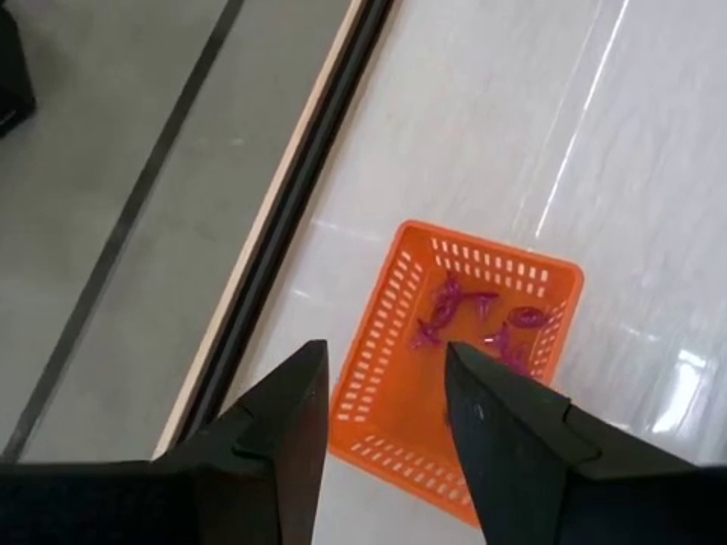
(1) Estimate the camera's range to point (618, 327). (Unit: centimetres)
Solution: 31.7 centimetres.
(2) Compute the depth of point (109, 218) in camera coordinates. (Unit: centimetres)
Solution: 165.2 centimetres.
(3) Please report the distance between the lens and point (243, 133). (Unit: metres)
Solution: 1.558 metres.
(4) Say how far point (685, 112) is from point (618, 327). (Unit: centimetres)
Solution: 15.5 centimetres.
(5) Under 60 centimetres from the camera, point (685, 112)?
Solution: Yes.
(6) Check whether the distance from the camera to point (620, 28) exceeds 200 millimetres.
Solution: Yes.
